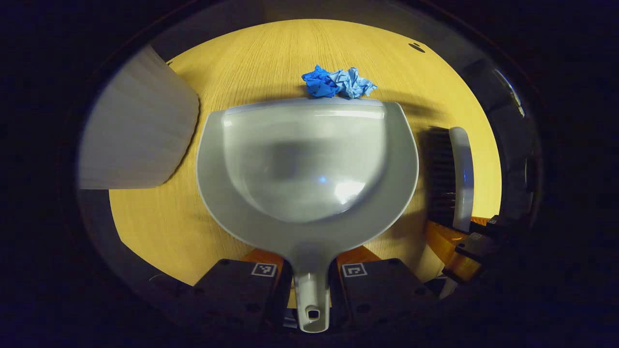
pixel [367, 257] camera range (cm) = 8.3
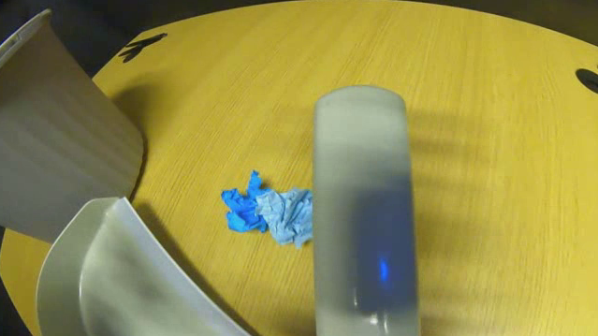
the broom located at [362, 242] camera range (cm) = 9.2
